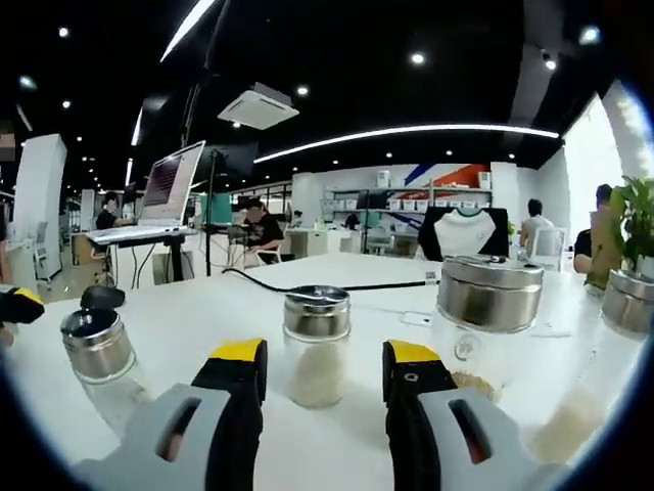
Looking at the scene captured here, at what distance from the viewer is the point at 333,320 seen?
0.122m

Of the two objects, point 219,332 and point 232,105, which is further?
point 232,105

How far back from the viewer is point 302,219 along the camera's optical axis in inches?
211.98

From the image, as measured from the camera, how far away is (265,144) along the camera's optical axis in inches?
184.20

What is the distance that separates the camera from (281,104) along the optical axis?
247.5cm

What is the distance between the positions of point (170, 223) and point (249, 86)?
2.684 m

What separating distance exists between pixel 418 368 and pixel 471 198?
491.5 cm

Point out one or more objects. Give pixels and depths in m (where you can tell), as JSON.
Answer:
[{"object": "wider shaker", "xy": [486, 322], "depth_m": 0.062}, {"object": "seasoning bottle", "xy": [315, 346], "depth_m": 0.121}, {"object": "tilted-looking shaker", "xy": [98, 356]}]

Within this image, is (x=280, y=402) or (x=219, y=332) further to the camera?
(x=219, y=332)

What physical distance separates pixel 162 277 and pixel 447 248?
219.1 cm

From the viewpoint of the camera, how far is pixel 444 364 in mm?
75

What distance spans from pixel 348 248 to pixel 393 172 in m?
2.574

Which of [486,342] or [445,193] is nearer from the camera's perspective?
[486,342]

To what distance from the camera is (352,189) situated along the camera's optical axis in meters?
5.251

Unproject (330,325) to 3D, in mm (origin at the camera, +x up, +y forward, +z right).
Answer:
(-47, 122, 3)

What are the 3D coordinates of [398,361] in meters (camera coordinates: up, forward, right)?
(-0.051, 0.081, 0.032)

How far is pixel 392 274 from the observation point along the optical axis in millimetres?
590

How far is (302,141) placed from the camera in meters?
4.487
